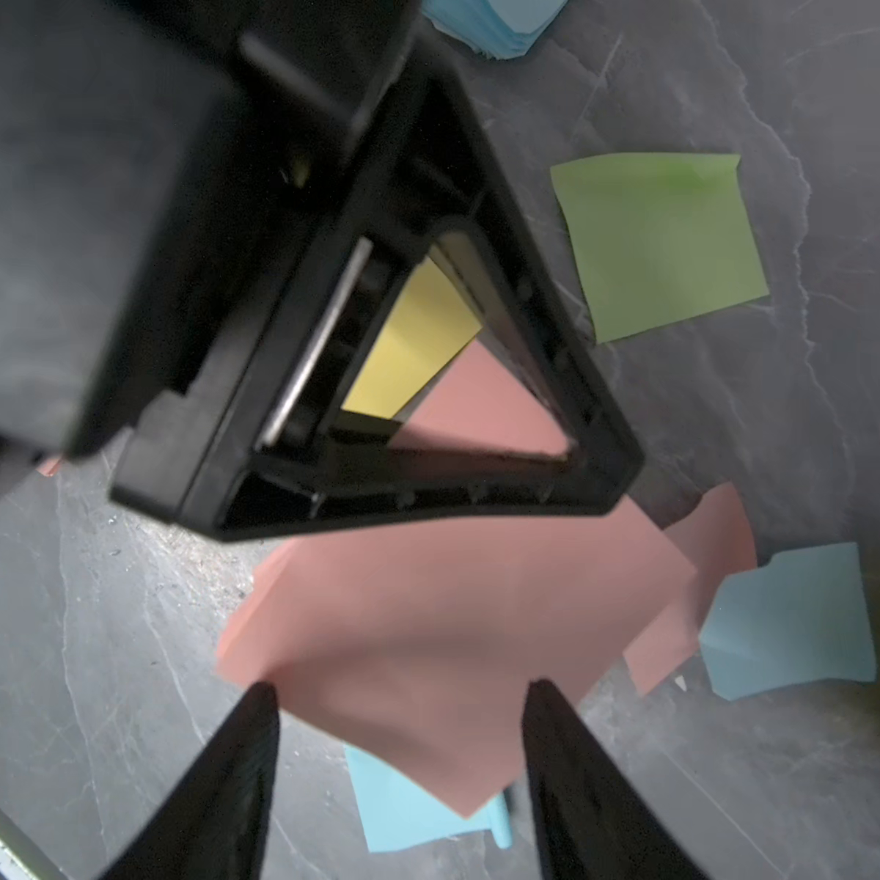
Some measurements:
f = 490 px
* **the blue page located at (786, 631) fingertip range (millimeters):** 187
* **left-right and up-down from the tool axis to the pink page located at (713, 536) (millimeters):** right: 130, then down: 37
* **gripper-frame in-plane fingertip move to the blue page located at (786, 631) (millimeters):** right: 156, then down: 66
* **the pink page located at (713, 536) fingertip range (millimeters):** 168
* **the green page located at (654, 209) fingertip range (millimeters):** 211
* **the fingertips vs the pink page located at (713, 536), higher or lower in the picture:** lower
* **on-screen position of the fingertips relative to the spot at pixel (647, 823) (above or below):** above
